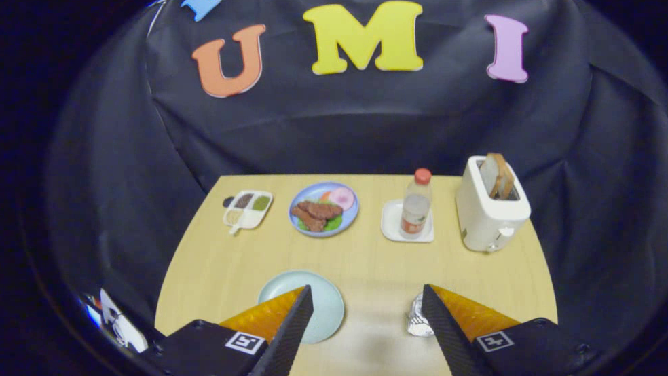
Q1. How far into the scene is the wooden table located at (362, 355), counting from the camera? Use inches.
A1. 12 in

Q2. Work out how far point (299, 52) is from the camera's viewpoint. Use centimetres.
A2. 57 cm

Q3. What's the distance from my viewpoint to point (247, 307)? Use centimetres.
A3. 43 cm

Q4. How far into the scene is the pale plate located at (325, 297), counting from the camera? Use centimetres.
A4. 42 cm

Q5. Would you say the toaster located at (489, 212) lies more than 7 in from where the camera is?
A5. Yes

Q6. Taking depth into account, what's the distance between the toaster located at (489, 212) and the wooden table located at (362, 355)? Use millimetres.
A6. 419 mm

